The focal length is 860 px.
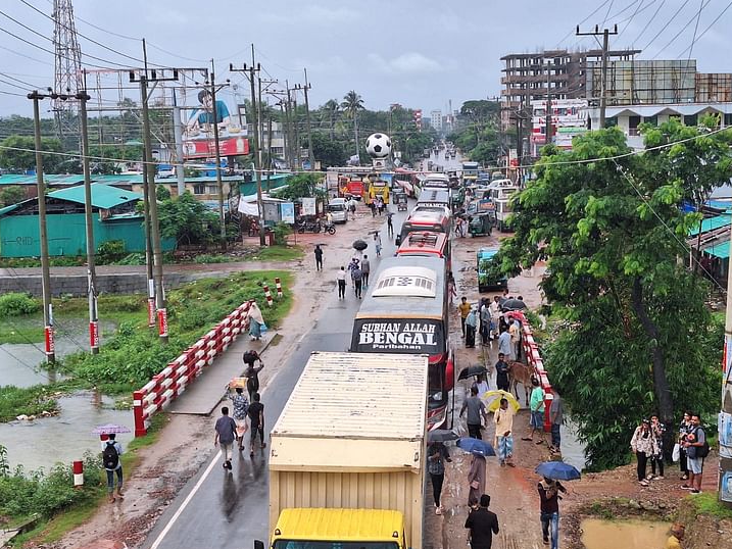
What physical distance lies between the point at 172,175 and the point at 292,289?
4423 centimetres

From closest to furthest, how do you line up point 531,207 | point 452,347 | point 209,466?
point 209,466, point 531,207, point 452,347

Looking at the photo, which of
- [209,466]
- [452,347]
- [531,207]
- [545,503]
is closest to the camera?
[545,503]

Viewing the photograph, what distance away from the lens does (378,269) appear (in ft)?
74.4

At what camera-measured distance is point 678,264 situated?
19.2m

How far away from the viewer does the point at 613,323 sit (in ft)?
67.5

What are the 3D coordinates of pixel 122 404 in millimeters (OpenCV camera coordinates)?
(-6359, 3392, 22502)

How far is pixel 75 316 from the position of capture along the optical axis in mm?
38265

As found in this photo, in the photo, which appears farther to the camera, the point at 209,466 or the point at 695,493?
the point at 209,466

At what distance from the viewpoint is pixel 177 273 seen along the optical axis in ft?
137

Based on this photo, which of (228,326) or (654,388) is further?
(228,326)

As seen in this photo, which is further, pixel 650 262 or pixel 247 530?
pixel 650 262

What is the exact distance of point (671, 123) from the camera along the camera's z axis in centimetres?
1891

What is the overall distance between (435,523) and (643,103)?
5526 cm

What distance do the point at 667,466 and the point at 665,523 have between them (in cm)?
377

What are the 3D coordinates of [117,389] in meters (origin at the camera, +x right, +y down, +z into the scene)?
(-6.84, 3.17, 23.82)

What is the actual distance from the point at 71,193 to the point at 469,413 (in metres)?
35.6

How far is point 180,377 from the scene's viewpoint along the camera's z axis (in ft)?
72.9

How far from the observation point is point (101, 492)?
15.8 metres

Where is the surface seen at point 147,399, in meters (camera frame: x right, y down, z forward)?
(-5.01, 2.87, 19.78)

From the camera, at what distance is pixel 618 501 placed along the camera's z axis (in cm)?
1457

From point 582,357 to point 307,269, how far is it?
23.0 metres

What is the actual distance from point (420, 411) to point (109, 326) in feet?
87.1
